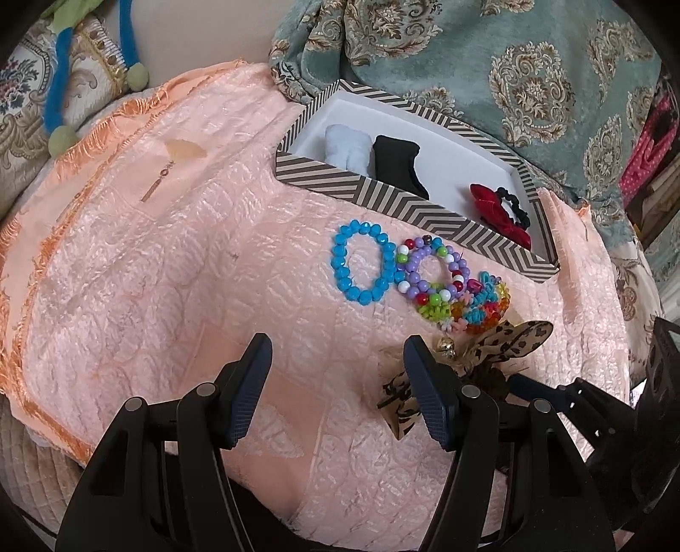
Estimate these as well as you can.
- In terms of distance from the camera, does the point at <489, 106> exceed the point at <358, 488>? True or false?
- true
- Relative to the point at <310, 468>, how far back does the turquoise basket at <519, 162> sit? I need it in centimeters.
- I can't answer that: there isn't a turquoise basket in the photo.
- Find a pink quilted cloth. Give the pixel, then the depth in centimeters.
- <170, 275>, 14.8 centimetres
- Does the photo show a black roll? True or false?
- true
